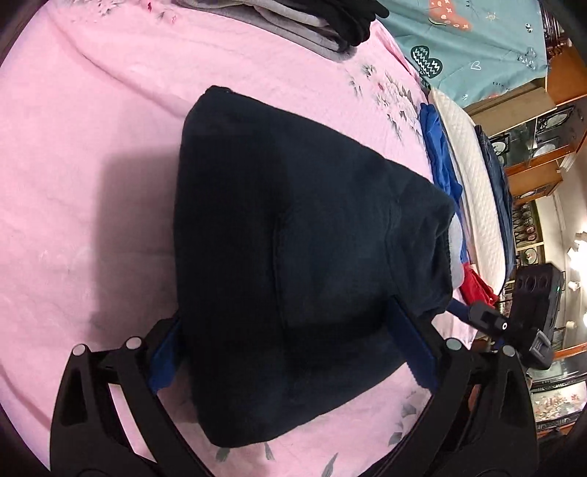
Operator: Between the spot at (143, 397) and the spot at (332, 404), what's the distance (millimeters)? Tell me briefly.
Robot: I'd say 102 millimetres.
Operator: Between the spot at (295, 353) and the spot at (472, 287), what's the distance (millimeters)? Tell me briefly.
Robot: I'd say 471 millimetres.
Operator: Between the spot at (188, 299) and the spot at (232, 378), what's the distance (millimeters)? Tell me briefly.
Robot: I'd say 38 millimetres.
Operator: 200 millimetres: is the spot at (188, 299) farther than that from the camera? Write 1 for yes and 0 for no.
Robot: 0
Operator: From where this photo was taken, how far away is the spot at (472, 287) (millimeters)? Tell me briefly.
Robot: That's 359 millimetres.
